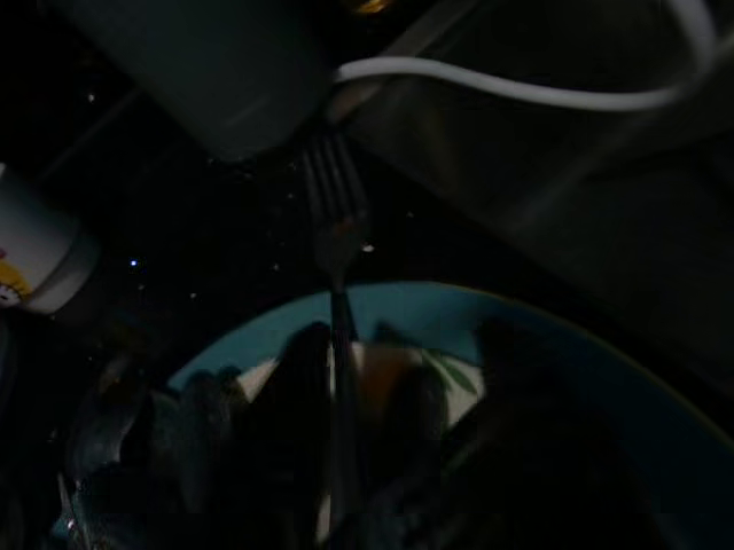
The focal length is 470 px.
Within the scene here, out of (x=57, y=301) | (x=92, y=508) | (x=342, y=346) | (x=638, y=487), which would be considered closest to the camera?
(x=638, y=487)

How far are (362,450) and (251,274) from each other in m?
0.138

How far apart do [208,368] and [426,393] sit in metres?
0.094

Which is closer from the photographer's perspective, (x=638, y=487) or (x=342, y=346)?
(x=638, y=487)

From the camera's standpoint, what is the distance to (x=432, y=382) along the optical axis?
0.121 m

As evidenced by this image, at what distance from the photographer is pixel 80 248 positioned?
0.294 m

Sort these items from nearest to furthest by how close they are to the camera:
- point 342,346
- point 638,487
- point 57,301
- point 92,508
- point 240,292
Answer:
1. point 638,487
2. point 92,508
3. point 342,346
4. point 240,292
5. point 57,301

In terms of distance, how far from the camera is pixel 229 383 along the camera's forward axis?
0.165m

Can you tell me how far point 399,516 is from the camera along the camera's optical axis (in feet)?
0.224

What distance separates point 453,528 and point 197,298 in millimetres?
183

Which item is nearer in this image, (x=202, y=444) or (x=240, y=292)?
(x=202, y=444)

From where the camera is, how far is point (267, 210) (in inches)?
9.33

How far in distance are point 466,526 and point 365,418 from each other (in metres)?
0.037

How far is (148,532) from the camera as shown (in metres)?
0.087

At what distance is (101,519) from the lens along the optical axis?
0.304 feet

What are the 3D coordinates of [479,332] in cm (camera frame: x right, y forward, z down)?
(2.4, 10.4, 1.3)

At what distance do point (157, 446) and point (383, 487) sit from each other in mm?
89

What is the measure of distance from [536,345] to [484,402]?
0.74 inches

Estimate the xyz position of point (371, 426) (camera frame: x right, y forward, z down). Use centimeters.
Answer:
(0.0, 9.5, 3.1)

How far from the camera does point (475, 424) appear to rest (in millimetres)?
79

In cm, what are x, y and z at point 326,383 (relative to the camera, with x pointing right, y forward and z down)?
(-0.9, 9.9, 2.3)

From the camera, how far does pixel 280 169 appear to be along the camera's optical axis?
0.254 metres

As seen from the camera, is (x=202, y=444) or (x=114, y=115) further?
(x=114, y=115)
